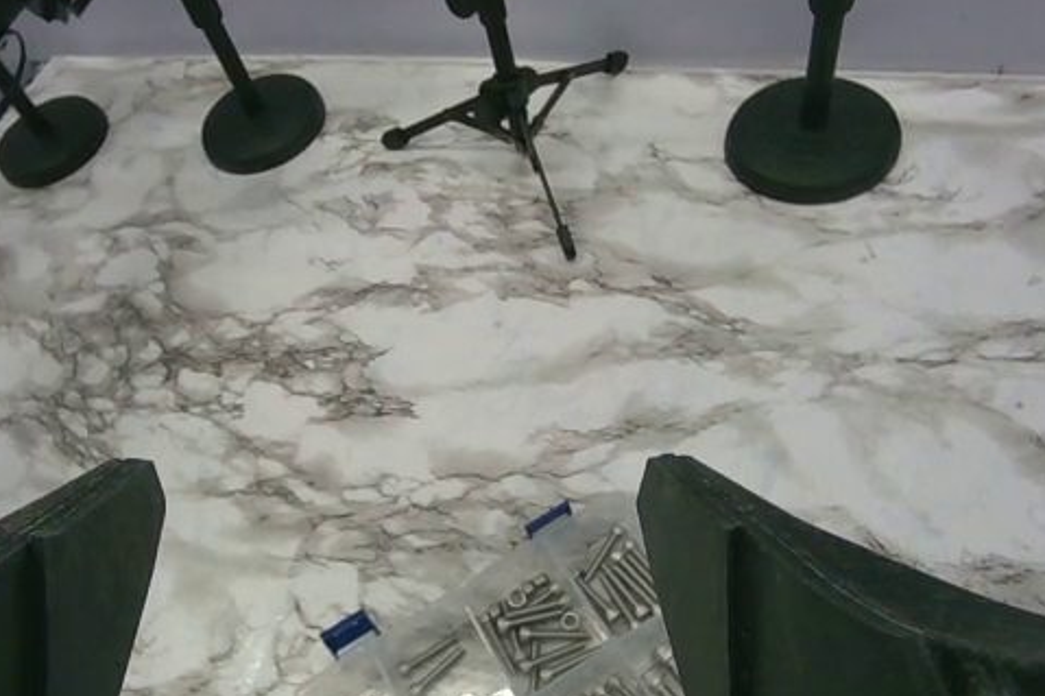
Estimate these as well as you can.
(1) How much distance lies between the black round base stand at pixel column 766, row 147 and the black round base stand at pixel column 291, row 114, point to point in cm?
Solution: 37.7 centimeters
